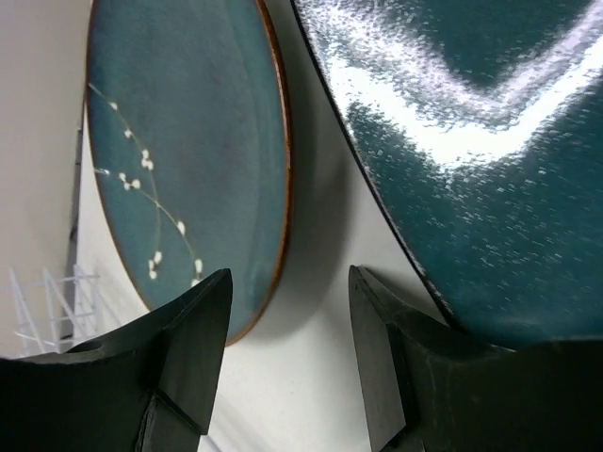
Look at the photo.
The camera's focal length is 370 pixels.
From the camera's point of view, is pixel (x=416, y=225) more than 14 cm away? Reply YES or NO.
NO
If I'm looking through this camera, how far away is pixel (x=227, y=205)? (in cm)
about 19.3 cm
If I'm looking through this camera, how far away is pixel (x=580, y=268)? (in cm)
about 8.1 cm
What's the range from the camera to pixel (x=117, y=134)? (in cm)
about 25.4 cm
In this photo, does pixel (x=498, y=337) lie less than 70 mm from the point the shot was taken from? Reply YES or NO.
NO
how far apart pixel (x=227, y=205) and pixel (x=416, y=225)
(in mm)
about 113 mm
